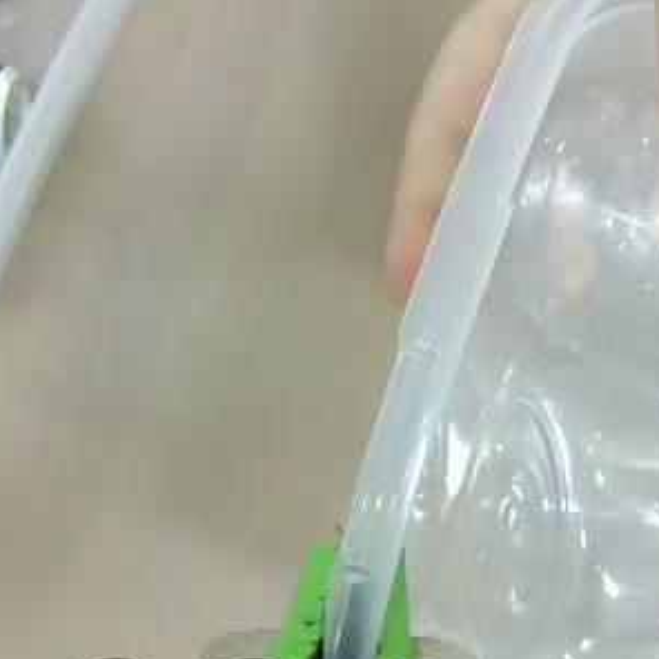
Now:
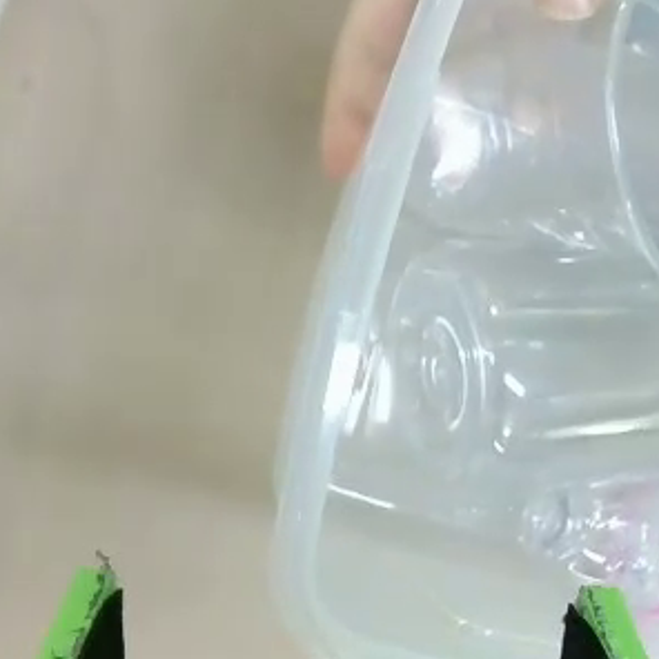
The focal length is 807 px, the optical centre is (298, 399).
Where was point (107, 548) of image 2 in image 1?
[182, 559]
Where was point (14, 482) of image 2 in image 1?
[93, 467]
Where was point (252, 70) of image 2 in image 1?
[434, 59]
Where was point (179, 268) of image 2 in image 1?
[317, 266]
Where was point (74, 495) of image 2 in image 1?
[156, 494]
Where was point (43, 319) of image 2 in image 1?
[156, 297]
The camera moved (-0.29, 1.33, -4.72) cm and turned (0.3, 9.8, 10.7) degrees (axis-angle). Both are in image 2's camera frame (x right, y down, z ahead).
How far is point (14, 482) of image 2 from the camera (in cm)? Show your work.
Same point in image 1: (93, 467)
Lens distortion: too large to triangulate
Depth ≈ 37.9 cm
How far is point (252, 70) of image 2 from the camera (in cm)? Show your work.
Same point in image 1: (434, 59)
Lens distortion: too large to triangulate
Depth ≈ 39.2 cm
